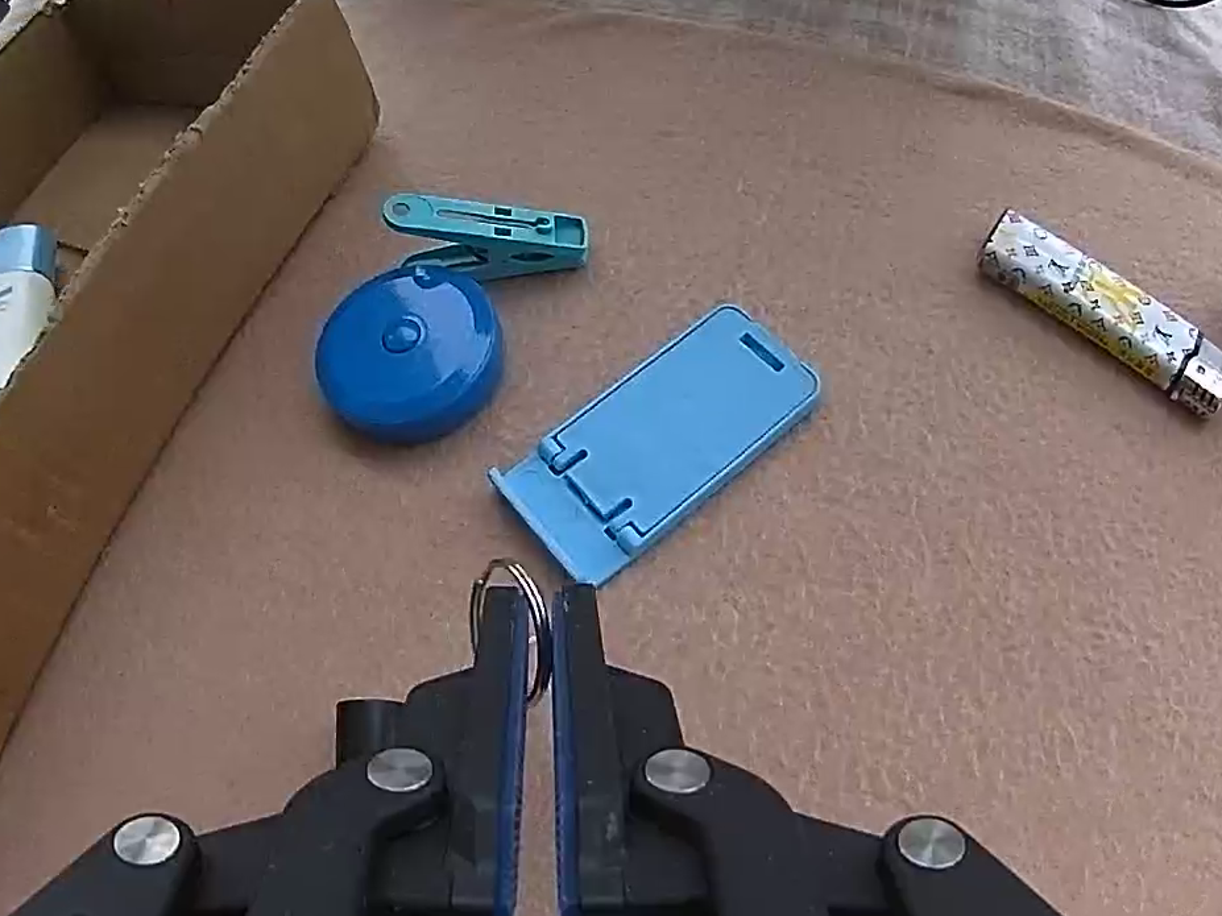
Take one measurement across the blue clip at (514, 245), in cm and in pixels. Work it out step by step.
Physical size ≈ 5.4 cm
Edge pixels: (390, 229), (588, 256)
Size in the image = √((588 − 390)² + (256 − 229)²) = 200 px
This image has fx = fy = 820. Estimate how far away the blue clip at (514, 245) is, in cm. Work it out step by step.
Depth = focal length × physical size ÷ size in the image = 820 × 5.4 ÷ 200 = 22.1 cm
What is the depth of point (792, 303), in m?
0.21
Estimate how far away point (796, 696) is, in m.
0.16
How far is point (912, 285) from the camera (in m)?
0.20
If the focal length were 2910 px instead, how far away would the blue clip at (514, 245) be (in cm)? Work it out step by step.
Depth = focal length × physical size ÷ size in the image = 2910 × 5.4 ÷ 200 = 78.6 cm
